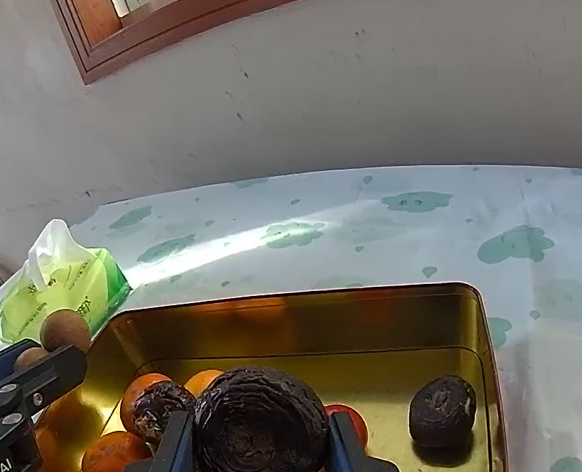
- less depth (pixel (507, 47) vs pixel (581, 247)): Pixel (581, 247).
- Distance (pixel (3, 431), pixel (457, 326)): 217 mm.
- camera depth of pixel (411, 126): 575 mm.
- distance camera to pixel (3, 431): 98 mm.
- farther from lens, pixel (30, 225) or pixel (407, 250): Pixel (30, 225).
